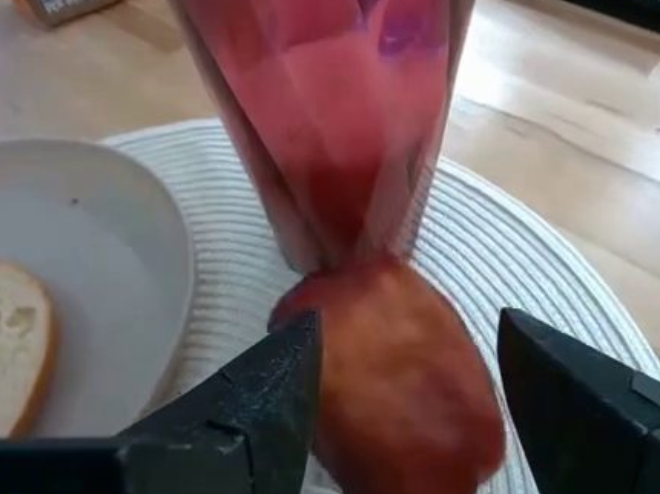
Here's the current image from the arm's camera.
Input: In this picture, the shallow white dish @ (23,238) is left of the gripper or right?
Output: left
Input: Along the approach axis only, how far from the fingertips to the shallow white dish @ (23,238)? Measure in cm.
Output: 10.4
